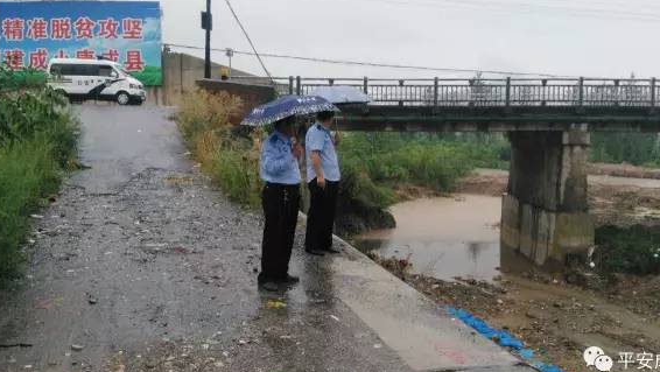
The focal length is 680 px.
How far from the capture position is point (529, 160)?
2743 centimetres

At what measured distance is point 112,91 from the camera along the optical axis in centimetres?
2866

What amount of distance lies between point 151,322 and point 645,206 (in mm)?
38018

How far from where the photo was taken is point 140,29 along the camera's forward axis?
111ft

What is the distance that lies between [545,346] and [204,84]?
41.1 ft

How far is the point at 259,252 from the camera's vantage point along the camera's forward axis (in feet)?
25.6

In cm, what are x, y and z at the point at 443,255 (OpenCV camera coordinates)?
(425, 262, 2537)

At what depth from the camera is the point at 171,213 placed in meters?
9.91

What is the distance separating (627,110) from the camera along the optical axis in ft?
80.3

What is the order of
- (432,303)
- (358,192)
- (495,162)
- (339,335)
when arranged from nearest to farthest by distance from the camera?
1. (339,335)
2. (432,303)
3. (358,192)
4. (495,162)

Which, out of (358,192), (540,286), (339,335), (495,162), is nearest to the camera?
(339,335)

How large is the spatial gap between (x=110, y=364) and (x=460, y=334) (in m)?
2.59

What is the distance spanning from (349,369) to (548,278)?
19270 mm

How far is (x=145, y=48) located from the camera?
112ft

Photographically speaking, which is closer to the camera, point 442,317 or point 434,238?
point 442,317

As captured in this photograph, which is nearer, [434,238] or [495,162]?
[434,238]

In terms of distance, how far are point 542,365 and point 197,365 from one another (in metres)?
3.02

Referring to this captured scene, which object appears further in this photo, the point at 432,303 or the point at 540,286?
the point at 540,286

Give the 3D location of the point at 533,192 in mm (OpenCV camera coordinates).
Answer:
(8013, 276, 26651)

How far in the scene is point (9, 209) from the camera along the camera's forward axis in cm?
654

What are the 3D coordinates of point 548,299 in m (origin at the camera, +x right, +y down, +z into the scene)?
(6.03, 3.12, 18.67)

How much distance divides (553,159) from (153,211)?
1906 centimetres

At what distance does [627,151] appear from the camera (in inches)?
2422
